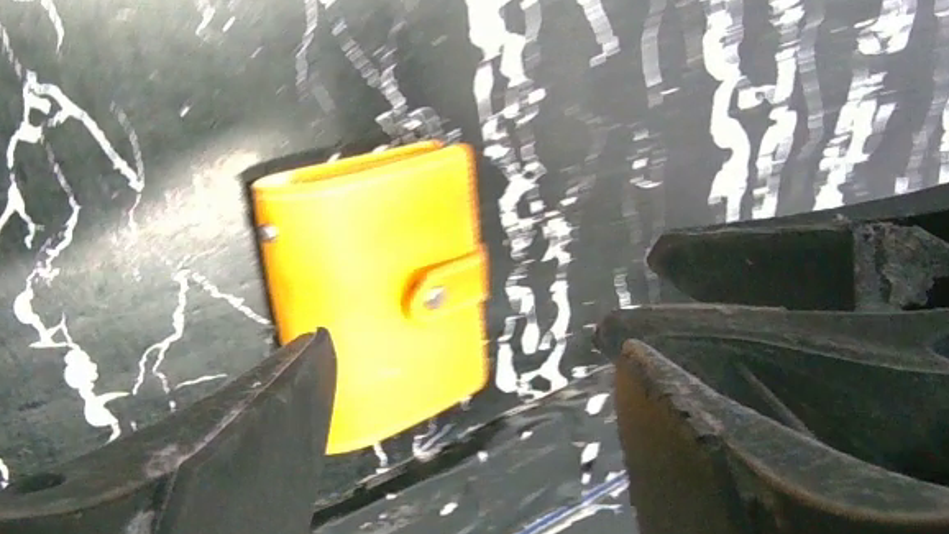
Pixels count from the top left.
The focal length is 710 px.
To grasp the card holder, the gripper must open about 8 centimeters.
